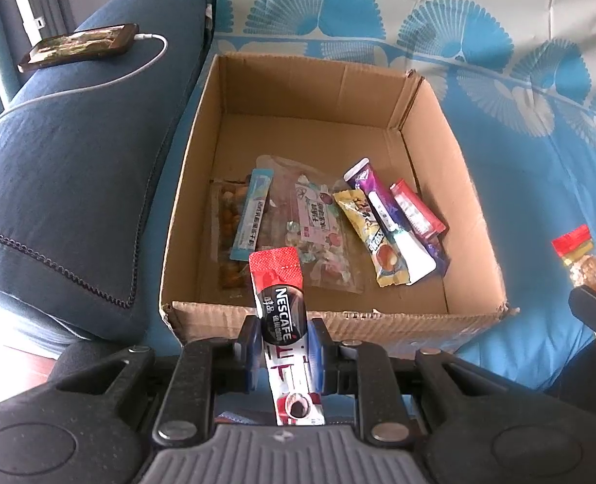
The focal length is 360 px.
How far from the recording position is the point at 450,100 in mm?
620

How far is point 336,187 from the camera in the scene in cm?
43.4

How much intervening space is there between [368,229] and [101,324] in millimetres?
287

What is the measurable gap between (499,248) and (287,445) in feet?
1.61

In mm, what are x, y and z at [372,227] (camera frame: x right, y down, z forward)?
(80, -16, 387)

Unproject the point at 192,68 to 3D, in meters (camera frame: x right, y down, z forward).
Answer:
(-0.172, -0.285, 0.531)

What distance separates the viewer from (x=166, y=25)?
452 mm

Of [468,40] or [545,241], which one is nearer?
[545,241]

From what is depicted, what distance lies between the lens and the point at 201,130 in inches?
14.15

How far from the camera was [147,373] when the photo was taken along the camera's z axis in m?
0.08

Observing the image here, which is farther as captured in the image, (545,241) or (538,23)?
(538,23)

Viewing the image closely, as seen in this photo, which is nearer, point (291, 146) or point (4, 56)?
point (291, 146)

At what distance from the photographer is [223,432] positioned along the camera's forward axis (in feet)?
0.20

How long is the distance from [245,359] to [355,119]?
47.0 cm

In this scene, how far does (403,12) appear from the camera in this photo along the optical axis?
1.981 feet

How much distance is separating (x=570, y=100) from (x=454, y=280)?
73.6 cm

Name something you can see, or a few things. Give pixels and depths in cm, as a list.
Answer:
- phone [78, 46]: 34.1 cm
- blue fan-pattern cover [539, 107]: 65.2 cm
- open cardboard box [474, 224]: 32.9 cm
- dark blue armrest [68, 165]: 28.1 cm

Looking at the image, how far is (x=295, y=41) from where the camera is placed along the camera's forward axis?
24.63 inches
